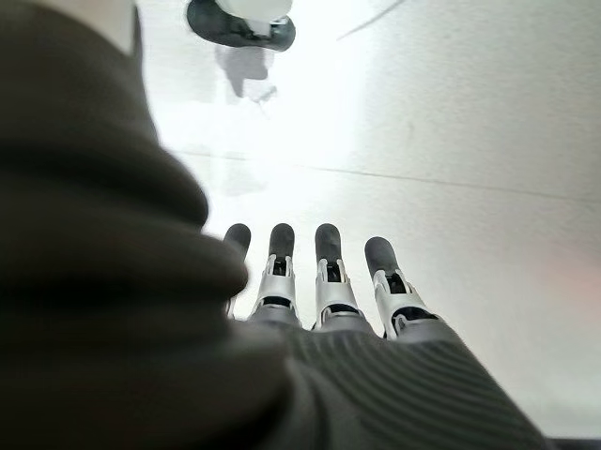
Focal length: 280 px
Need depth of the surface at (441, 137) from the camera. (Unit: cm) It's 54.7cm away.
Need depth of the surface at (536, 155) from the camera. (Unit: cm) I'd say 55.0cm.
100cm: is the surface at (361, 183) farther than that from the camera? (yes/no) no
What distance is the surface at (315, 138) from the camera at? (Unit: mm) 557mm or so.
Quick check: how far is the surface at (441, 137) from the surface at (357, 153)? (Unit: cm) Just about 16.3cm.
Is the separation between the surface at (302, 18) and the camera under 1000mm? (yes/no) yes
